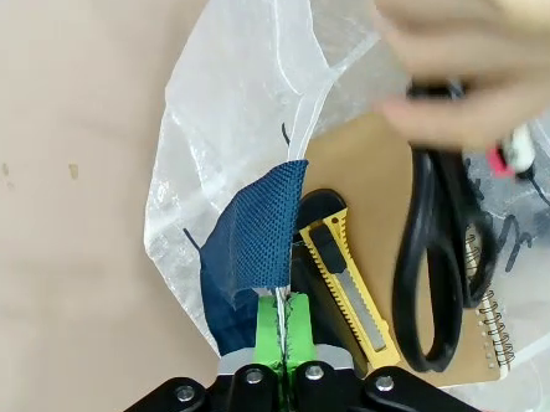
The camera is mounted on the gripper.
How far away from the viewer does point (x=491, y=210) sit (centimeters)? 19.9 cm
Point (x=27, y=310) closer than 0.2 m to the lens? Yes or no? no
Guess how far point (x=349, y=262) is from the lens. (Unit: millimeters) 226 mm
